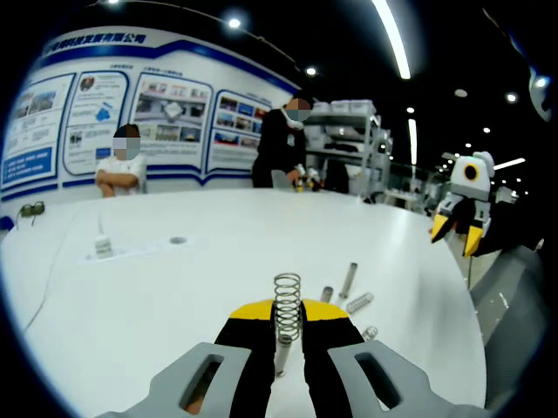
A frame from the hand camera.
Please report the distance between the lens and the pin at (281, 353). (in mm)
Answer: Along the camera's viewing axis, the pin at (281, 353) is 109 millimeters out.
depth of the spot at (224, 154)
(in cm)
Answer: The camera is separated from the spot at (224, 154) by 219.8 centimeters.
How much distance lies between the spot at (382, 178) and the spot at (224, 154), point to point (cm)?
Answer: The distance separating the spot at (382, 178) and the spot at (224, 154) is roughly 283.7 centimeters.
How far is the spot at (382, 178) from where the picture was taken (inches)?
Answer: The spot at (382, 178) is at a depth of 124.9 inches.
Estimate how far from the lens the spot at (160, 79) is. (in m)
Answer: The camera is separated from the spot at (160, 79) by 1.234 meters.
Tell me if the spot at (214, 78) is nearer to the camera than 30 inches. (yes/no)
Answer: No
